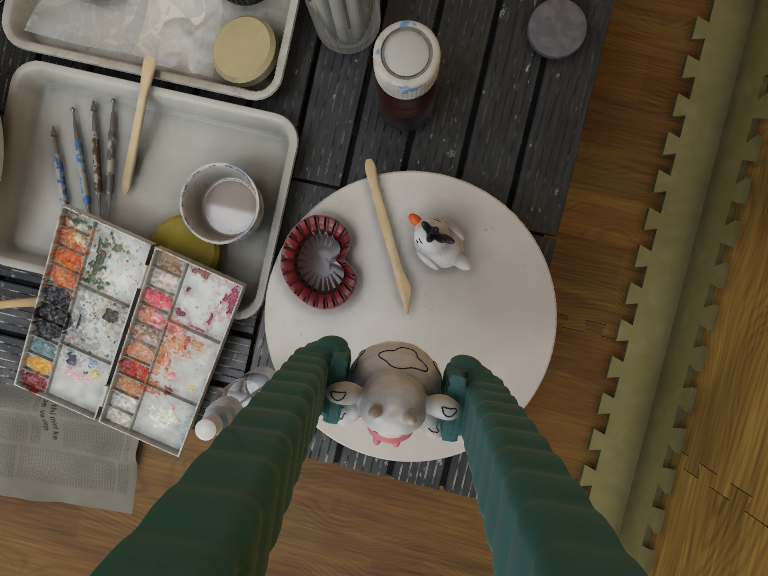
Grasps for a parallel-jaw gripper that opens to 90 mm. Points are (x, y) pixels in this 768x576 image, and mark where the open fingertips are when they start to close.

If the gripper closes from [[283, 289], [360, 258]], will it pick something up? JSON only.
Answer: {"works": true}

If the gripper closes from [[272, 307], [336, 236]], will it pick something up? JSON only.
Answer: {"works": false, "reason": "finger_hits_object"}

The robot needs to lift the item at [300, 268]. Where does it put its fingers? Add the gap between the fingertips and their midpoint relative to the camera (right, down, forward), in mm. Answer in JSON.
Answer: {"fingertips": [[271, 271], [364, 255]], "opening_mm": 86, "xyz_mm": [-60, -22, 434]}

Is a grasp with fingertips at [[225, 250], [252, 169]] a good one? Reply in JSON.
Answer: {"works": true}

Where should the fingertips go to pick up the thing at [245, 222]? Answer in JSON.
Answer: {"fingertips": [[220, 250], [250, 168]]}

